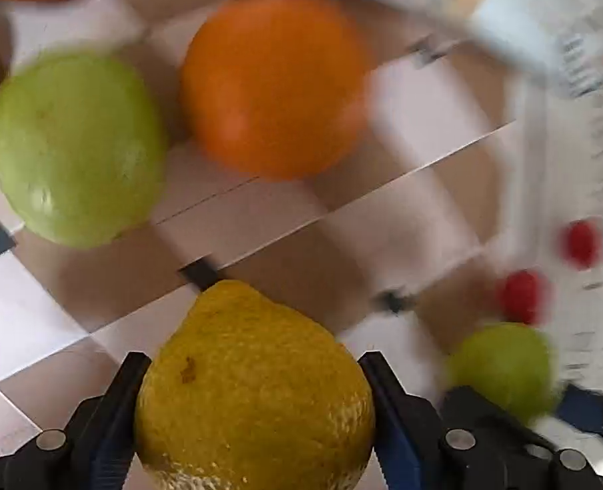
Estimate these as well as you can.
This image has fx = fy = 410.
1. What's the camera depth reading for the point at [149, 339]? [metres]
Roughly 0.146 metres
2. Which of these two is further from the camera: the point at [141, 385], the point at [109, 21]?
The point at [109, 21]
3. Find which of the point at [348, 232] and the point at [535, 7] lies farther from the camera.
The point at [535, 7]
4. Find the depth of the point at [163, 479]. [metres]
Roughly 0.076 metres
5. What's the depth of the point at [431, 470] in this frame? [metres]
Roughly 0.070 metres
